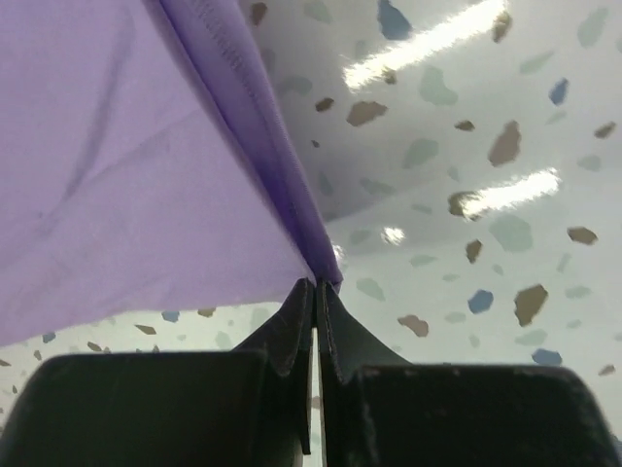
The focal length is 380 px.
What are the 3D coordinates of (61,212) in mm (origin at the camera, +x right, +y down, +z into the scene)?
(-186, -19, 273)

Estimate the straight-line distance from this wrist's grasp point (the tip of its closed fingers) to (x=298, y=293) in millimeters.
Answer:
30

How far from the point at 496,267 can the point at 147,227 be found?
0.220 m

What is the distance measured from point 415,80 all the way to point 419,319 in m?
0.136

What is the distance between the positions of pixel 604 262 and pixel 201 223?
0.750 feet

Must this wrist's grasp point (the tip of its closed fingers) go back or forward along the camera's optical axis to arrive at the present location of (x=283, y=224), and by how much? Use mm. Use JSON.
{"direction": "forward", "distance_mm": 80}

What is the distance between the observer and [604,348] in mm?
210

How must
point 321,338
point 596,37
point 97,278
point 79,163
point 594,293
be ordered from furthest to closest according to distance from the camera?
point 97,278 > point 79,163 > point 594,293 > point 596,37 > point 321,338

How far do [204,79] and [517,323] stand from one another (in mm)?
225

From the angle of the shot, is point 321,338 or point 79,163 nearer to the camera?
point 321,338

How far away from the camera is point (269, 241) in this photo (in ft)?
0.776

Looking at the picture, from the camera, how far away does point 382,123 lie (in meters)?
0.200

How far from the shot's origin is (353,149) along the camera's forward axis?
0.684ft

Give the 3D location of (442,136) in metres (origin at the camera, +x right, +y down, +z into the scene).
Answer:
(0.063, -0.053, 0.195)

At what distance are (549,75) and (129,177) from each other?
24.3 centimetres

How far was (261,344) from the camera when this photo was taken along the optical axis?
0.081 meters

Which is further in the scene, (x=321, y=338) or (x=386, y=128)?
(x=386, y=128)

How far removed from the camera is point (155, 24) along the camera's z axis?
0.683ft

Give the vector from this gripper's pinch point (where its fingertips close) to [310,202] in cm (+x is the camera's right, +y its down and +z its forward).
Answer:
(-0.3, -3.8, 6.5)

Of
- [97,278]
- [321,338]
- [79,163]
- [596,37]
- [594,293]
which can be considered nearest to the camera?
[321,338]

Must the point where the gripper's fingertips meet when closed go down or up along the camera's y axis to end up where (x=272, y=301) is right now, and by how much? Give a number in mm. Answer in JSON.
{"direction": "down", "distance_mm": 23}

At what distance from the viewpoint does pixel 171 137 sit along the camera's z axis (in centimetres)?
22.9

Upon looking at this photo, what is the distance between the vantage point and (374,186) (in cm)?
21.2

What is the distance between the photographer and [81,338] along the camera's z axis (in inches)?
12.48

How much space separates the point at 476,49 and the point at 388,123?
0.171ft

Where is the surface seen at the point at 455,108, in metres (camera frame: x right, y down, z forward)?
(0.068, -0.065, 0.189)

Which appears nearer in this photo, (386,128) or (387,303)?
(386,128)
